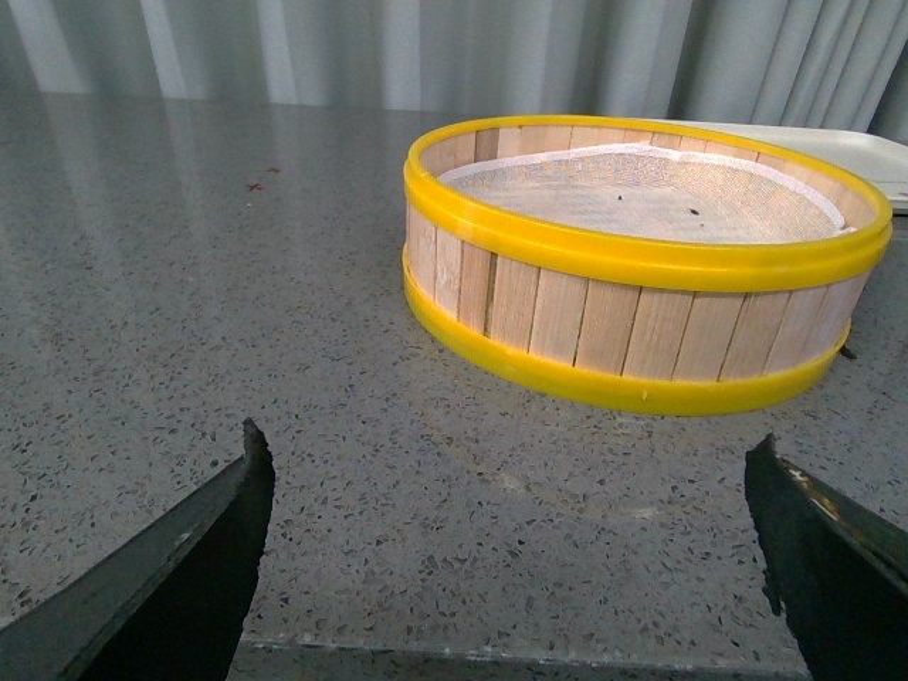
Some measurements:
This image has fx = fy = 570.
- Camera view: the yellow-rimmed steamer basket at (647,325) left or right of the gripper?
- right
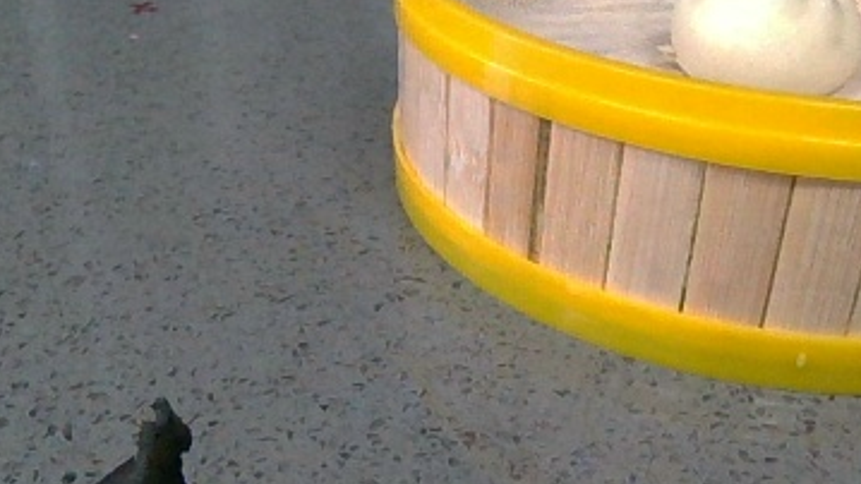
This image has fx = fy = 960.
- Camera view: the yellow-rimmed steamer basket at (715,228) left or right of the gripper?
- right
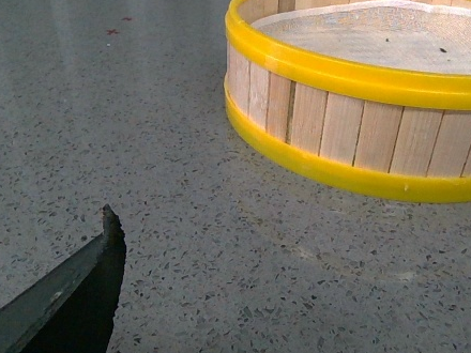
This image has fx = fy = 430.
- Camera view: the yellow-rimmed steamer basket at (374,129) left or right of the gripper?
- right
